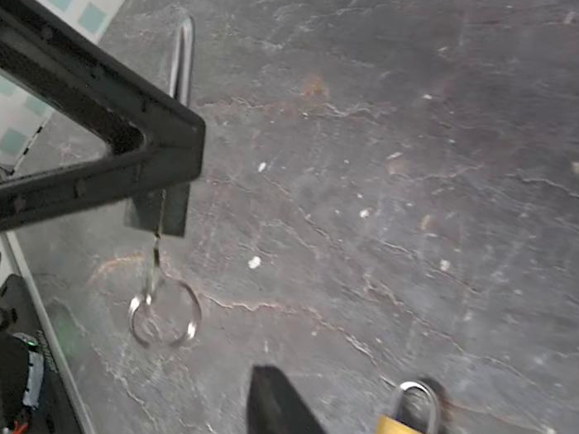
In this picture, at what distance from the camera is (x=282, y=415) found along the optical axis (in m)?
0.090

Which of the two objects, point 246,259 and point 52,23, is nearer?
point 52,23

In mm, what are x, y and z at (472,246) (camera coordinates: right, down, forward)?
(78, 9, 296)

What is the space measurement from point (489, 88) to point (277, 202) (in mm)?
129

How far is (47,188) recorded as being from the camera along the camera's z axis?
0.384 ft

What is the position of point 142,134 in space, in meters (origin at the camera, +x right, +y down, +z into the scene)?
(-0.037, -0.019, 0.139)

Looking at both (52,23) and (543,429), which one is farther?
(543,429)

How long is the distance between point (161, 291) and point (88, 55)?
0.289 metres

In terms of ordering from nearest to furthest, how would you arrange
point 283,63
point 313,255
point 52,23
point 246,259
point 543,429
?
point 52,23 → point 543,429 → point 313,255 → point 246,259 → point 283,63

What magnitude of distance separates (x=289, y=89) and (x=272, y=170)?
5.6cm

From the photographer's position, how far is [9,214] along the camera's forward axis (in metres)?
0.111

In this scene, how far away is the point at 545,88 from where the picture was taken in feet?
0.986

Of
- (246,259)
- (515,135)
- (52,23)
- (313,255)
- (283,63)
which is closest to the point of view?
(52,23)

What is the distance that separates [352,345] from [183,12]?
1.049 feet

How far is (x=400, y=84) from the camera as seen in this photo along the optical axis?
342 millimetres

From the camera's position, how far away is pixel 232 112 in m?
0.412

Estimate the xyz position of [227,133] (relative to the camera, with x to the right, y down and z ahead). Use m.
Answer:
(-0.045, -0.057, 0.408)

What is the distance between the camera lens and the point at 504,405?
27.2 centimetres

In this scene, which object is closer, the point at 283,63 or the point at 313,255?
the point at 313,255

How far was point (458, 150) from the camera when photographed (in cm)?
31.3

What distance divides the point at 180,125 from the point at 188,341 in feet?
0.818

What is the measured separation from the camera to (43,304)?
0.464 metres

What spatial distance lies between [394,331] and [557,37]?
154mm
